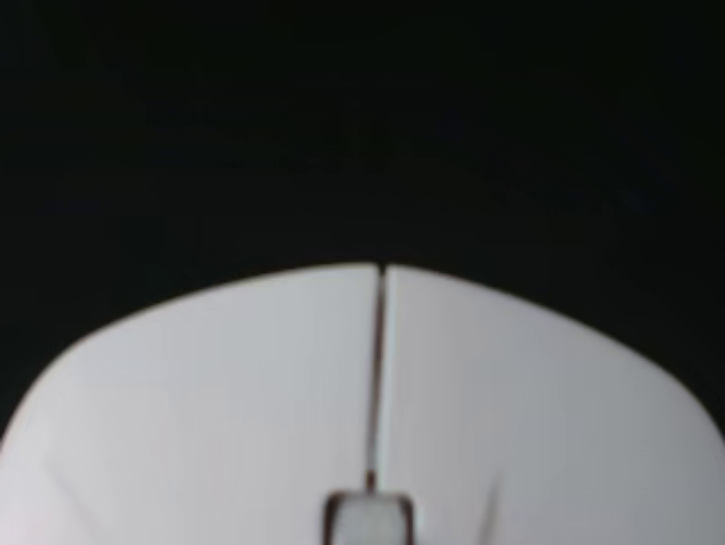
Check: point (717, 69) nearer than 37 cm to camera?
yes
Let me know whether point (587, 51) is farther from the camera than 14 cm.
yes
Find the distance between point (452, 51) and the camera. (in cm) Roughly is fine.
20 cm.
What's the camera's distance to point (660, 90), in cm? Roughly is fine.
Point (660, 90) sits about 20 cm away.
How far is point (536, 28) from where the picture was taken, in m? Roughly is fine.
It's about 0.20 m away.
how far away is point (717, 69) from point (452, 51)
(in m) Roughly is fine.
0.04 m or so.
